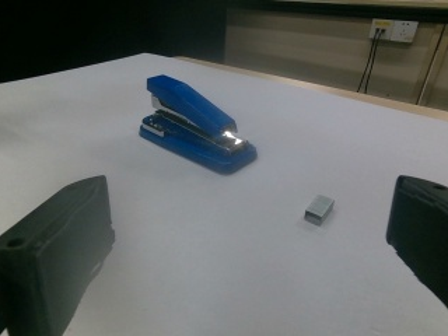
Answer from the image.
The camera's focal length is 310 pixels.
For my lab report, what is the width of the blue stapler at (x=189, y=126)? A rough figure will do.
56 mm.
